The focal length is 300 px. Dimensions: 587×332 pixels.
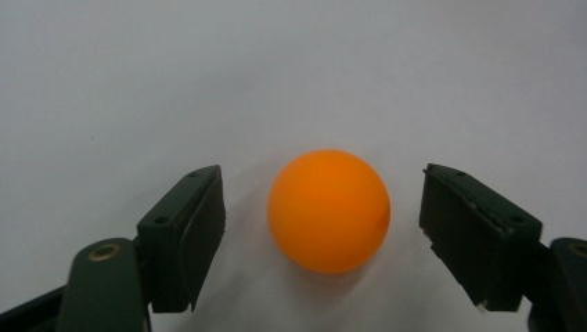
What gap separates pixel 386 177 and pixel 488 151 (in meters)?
0.06

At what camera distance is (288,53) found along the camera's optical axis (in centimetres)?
16.3

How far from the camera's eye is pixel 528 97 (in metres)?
0.17

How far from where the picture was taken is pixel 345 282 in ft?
0.36

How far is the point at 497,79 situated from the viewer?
17.1 cm

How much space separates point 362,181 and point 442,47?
136mm

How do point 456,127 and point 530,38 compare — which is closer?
point 456,127

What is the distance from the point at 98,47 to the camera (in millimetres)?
151

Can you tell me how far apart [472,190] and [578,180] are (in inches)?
4.36

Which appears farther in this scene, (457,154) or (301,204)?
(457,154)

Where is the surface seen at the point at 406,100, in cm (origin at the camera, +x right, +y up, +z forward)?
(5.8, 3.4, 15.6)

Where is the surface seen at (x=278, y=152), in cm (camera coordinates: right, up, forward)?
(-0.7, 0.6, 13.3)

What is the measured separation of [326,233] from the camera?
85 millimetres

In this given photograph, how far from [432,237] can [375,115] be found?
74mm

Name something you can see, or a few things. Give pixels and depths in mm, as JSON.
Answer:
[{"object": "orange ball", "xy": [330, 210], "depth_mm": 85}]

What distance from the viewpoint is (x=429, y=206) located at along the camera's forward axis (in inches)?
3.63

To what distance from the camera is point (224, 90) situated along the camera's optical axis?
146 millimetres

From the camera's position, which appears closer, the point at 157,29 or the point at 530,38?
the point at 157,29
